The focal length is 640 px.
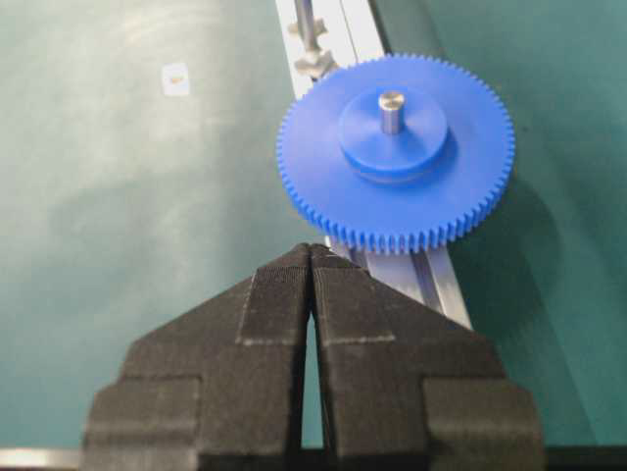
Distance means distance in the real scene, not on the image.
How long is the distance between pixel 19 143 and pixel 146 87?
9.3cm

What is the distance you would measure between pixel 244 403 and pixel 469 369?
31mm

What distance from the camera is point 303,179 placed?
0.997 feet

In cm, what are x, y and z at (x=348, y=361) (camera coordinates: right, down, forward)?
(0.6, 1.7, 9.2)

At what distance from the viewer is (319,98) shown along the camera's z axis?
32.8 cm

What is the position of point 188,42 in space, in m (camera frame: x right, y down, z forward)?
(-0.087, -0.145, 0.458)

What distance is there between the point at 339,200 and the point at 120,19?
0.29 m

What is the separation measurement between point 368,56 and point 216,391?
0.35 m

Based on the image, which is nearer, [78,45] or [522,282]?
[522,282]

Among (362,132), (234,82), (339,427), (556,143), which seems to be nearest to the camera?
(339,427)

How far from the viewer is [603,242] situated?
0.34 m

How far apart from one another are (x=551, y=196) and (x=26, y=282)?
0.996ft

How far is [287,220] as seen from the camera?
0.37m

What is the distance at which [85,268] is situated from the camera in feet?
1.22

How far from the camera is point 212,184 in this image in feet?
1.28

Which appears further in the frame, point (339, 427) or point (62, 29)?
point (62, 29)

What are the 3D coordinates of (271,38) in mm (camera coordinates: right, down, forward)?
(-27, -145, 448)

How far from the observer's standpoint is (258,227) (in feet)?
1.21

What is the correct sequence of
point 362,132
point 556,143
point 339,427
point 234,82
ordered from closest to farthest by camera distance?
1. point 339,427
2. point 362,132
3. point 556,143
4. point 234,82

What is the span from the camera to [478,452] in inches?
3.03

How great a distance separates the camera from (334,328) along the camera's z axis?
0.342 ft

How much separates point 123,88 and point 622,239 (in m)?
0.33
